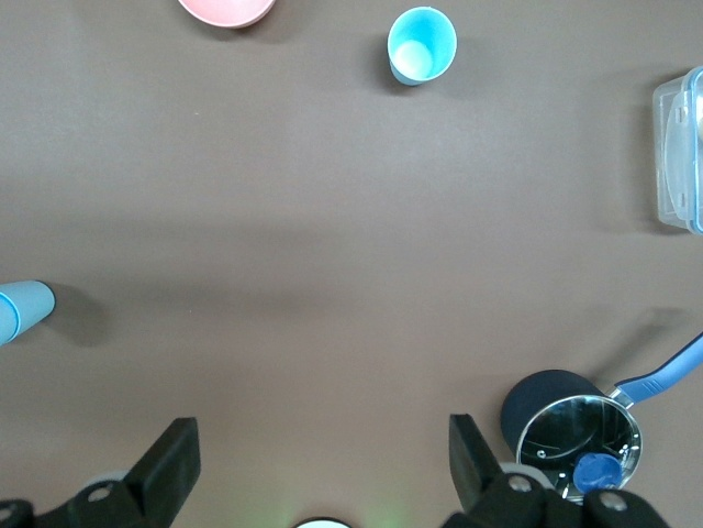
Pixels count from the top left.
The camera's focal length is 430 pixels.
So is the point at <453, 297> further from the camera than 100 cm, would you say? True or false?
false
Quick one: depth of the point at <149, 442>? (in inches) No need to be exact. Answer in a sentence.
The range from the camera to the point at <149, 442> is 26 in.
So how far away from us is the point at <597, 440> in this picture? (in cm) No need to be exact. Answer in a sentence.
The camera is separated from the point at <597, 440> by 59 cm.
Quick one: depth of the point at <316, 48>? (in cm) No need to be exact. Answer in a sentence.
The range from the camera to the point at <316, 48> is 54 cm.
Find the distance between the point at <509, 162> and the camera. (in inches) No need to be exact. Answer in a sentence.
Relative to the camera, the point at <509, 162> sits at a depth of 23 in.
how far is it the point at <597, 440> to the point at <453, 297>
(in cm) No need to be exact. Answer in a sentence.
Taking depth into account, the point at <597, 440> and the point at <453, 297> are 28 cm apart.
